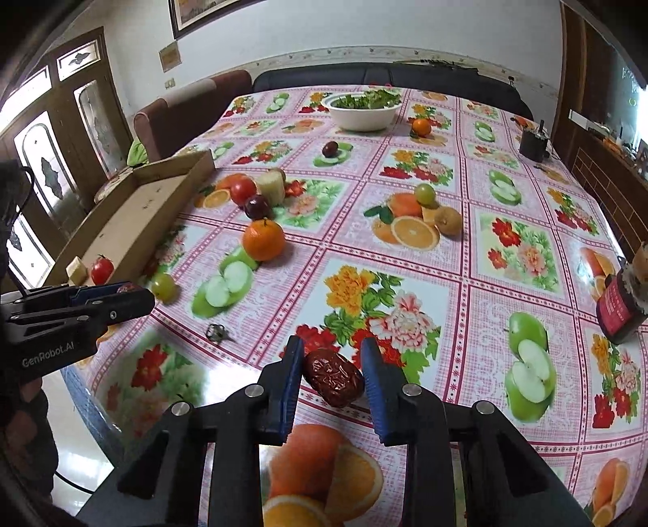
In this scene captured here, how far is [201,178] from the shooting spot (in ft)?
1.061

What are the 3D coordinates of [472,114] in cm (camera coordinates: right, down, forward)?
(32.6, -37.8, 41.0)

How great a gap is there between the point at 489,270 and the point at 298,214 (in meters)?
0.193

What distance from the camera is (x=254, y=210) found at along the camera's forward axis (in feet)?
0.789

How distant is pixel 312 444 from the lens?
0.379 feet

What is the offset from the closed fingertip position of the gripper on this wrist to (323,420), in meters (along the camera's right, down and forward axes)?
(-0.005, 0.043, -0.004)

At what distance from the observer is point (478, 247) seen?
202mm

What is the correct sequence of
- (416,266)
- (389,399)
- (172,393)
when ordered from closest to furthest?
1. (389,399)
2. (172,393)
3. (416,266)

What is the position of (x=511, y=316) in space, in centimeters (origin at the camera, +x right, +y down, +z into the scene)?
(13.9, 2.9, 15.4)

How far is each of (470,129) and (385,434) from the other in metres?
0.562

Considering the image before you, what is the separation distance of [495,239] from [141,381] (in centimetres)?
33.6

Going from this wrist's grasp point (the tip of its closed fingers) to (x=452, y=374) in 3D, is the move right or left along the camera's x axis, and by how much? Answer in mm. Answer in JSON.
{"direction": "right", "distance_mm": 74}

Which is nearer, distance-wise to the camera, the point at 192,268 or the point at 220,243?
the point at 192,268

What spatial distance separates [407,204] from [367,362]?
0.198 metres

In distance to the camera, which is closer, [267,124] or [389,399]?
[389,399]

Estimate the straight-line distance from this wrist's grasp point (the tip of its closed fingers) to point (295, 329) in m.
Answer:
0.045

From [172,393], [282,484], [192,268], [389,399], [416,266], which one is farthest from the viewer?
[192,268]

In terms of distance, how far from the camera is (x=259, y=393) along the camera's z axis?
0.244 ft

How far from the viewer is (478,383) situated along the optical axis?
12.6 centimetres

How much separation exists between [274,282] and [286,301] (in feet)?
0.077

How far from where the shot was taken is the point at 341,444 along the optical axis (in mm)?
115

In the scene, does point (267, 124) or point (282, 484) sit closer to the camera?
point (282, 484)

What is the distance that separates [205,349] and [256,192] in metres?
0.183

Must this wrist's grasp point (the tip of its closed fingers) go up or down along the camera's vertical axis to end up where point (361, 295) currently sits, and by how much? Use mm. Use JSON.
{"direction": "up", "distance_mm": 25}

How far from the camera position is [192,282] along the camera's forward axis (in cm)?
20.4

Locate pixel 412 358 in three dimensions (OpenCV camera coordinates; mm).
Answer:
(51, 50, 145)

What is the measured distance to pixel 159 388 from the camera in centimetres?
13.6
